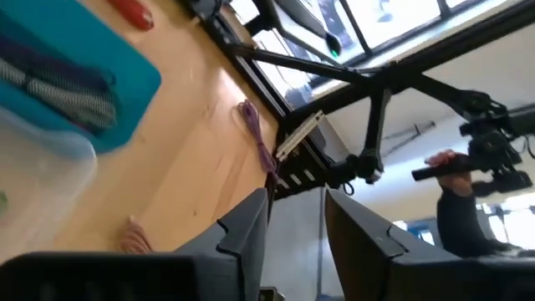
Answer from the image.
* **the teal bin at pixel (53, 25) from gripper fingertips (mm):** 336
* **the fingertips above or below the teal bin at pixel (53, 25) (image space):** below
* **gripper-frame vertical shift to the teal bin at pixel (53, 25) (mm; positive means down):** -86
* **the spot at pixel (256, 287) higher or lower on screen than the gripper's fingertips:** lower
